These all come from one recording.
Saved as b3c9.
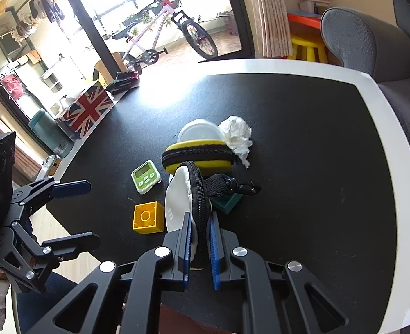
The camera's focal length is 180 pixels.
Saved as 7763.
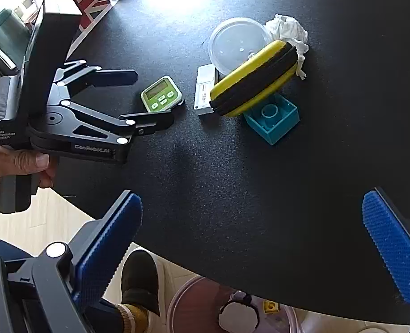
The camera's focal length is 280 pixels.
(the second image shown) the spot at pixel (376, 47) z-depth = 0.211 metres
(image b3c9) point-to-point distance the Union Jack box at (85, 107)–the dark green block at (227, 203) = 0.483 metres
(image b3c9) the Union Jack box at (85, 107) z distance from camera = 0.413 metres
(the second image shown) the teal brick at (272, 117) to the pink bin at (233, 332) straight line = 0.520 metres
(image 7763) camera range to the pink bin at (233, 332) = 0.525 metres
